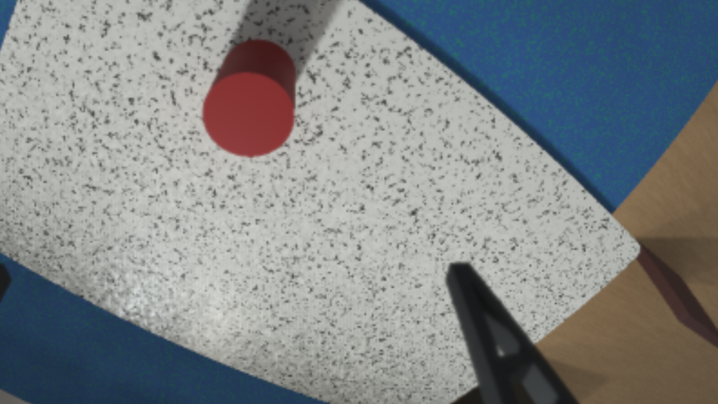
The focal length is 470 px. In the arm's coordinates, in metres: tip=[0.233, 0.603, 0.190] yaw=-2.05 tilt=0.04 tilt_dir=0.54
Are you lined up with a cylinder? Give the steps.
Cylinder: pixel (252, 100)
Going straight down, the gripper lands at: (250, 111)
Gap right in the image ≈ 0.001 m
Gap up in the image ≈ 0.005 m
Image right, in the arm's axes = (cos(yaw), sin(yaw)) = (cos(-2.05), sin(-2.05)) = (-0.461, -0.887)
Image up, in the arm's axes = (-sin(yaw), cos(yaw)) = (0.887, -0.461)
Move = gap right × image right + gap up × image up = 0.001 × (-0.461, -0.887) + 0.005 × (0.887, -0.461) = (0.004, -0.003) m
Target = tip + move = (0.233, 0.603) + (0.004, -0.003) = (0.237, 0.600) m
Length of the move = √(0.004² + (-0.003)²) = 0.005 m
Lined up (within 0.02 m)? 0.005 < 0.02, so yes
